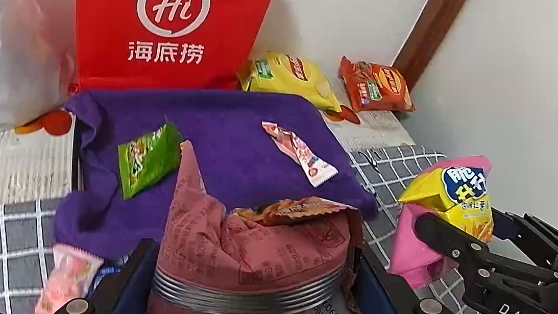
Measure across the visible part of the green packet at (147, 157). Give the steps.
Real span: about 5.1 cm
Endpoints: (138, 137), (159, 182)
Apparent span = sqrt((159 - 138)^2 + (182 - 137)^2) = 50 px
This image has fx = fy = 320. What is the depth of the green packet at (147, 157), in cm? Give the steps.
Distance from the camera = focal length * real span / apparent span = 320 * 5.1 / 50 = 32.6 cm
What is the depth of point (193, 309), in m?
0.09
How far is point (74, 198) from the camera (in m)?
0.25
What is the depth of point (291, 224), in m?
0.11
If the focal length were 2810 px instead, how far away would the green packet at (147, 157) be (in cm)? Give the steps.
Distance from the camera = focal length * real span / apparent span = 2810 * 5.1 / 50 = 286.6 cm
